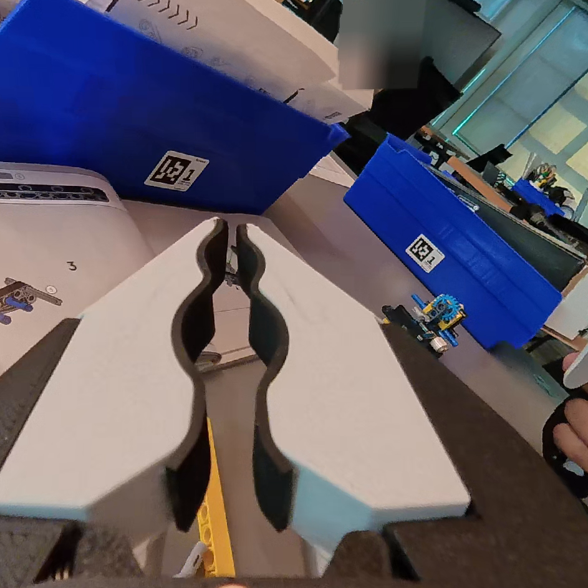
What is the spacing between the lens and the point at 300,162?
1.317 feet

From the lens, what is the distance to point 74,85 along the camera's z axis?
219 millimetres

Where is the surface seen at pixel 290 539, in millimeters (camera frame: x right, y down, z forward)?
(-4, 103, 216)

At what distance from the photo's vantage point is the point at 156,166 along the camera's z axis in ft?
1.00

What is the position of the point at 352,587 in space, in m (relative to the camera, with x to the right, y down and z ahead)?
(0.005, 0.031, 0.055)

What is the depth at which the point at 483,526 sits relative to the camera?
66 mm

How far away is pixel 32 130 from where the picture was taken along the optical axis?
8.93 inches

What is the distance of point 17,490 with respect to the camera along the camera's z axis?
2.48 inches

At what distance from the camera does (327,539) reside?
7.3 cm

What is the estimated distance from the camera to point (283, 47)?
0.902ft

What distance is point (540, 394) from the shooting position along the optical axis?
648mm
